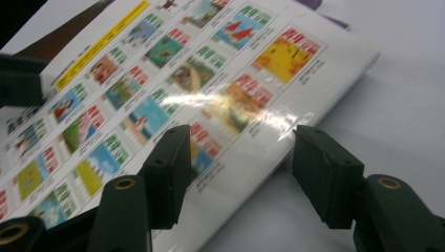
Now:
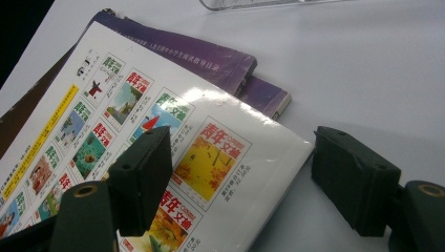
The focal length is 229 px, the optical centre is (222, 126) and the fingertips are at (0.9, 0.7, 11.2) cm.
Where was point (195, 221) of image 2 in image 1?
[273, 98]
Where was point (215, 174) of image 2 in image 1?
[294, 65]
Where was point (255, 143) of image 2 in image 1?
[331, 45]
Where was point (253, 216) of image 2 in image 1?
[321, 101]
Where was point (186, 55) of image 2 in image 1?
out of view
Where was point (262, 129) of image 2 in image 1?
[338, 36]
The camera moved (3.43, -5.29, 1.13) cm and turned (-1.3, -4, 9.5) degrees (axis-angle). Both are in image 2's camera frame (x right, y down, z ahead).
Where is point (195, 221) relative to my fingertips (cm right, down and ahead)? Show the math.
Same point in image 1: (273, 98)
Lens distortion: small
Corrected for the turn = (273, 98) rotated by (1.3, 4, -9.5) degrees = (284, 83)
Disparity in y = 83 − 221 = -138 px
Pixels from centre = 83 − 126 = -43 px
Depth = (focal length × move down − pixels from centre × move ahead) ÷ disparity = (229 × (-5.29) − (-43) × 1.13) ÷ (-138) = (-1211.41 − (-48.59)) ÷ (-138) = -1162.82 ÷ (-138) = 8.4 cm
Right of the camera = (x − centre x) × depth ÷ focal length = (195 − 222) × 8.4 ÷ 229 = -1.0 cm
Down from the camera = (y − centre y) × depth ÷ focal length = (221 − 126) × 8.4 ÷ 229 = 3.5 cm
From the fingertips = (right, down, depth) − fingertips = (-1.0, 3.5, 8.4) − (0.9, 0.7, 11.2) = (-1.9, 2.8, -2.8) cm
Between the fingers? no
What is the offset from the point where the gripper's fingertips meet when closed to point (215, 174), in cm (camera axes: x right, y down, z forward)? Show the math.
Same point in image 1: (294, 65)
Lens distortion: small
Corrected for the turn = (294, 65) rotated by (1.3, 4, -9.5) degrees = (301, 45)
Disparity in y = 45 − 174 = -129 px
Pixels from centre = 45 − 126 = -81 px
Depth = (focal length × move down − pixels from centre × move ahead) ÷ disparity = (229 × (-5.29) − (-81) × 1.13) ÷ (-129) = (-1211.41 − (-91.53)) ÷ (-129) = -1119.88 ÷ (-129) = 8.7 cm
Right of the camera = (x − centre x) × depth ÷ focal length = (215 − 222) × 8.7 ÷ 229 = -0.3 cm
Down from the camera = (y − centre y) × depth ÷ focal length = (174 − 126) × 8.7 ÷ 229 = 1.8 cm
From the fingertips = (right, down, depth) − fingertips = (-0.3, 1.8, 8.7) − (0.9, 0.7, 11.2) = (-1.2, 1.1, -2.5) cm
Between the fingers? maybe
